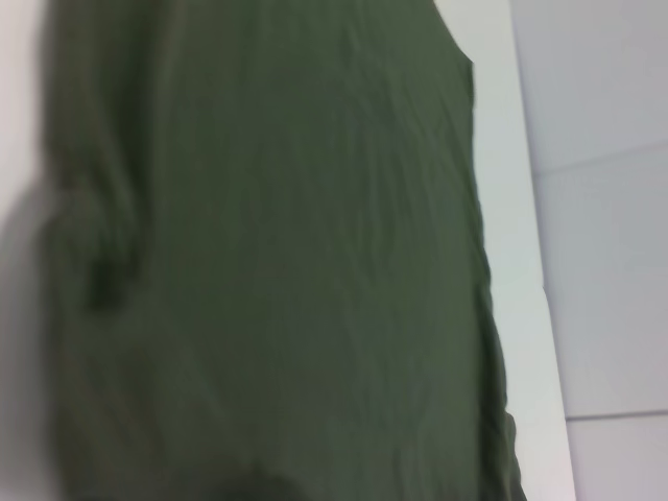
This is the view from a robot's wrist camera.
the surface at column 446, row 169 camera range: 0.59 m
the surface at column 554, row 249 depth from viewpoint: 0.95 m
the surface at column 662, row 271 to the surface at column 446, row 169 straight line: 0.45 m
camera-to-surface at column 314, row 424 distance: 0.31 m
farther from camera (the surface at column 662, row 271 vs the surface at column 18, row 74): the surface at column 662, row 271
